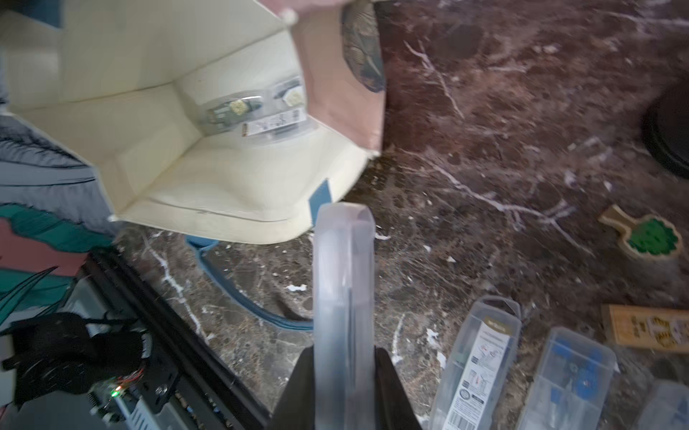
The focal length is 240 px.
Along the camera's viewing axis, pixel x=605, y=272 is 22.9 cm out.
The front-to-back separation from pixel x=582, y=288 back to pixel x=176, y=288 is 19.2 cm.
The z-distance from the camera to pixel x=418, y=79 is 36.5 cm.
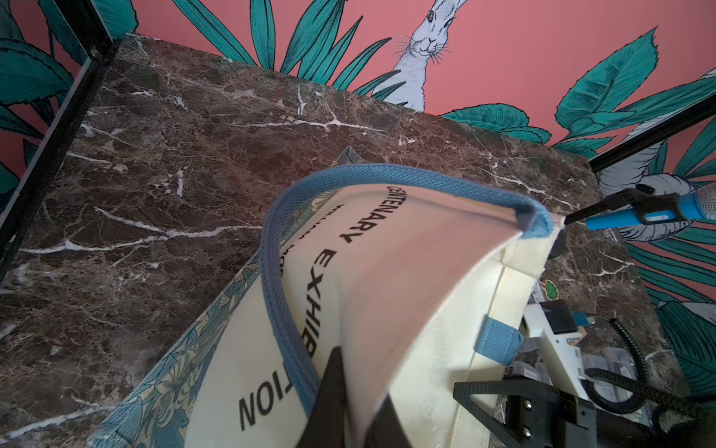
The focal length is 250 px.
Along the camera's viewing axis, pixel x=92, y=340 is 26.4 cm out.
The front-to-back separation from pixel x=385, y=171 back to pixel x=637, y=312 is 40.7 cm.
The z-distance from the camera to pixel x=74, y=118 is 37.8 cm.
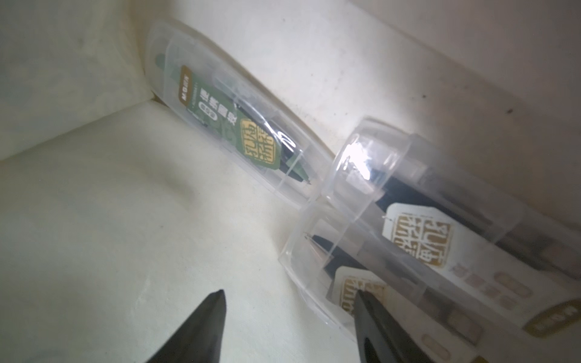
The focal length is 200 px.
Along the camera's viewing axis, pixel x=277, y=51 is 12.2 cm out.
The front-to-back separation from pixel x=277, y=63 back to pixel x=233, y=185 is 3.7 cm.
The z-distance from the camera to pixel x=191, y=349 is 6.4 cm.
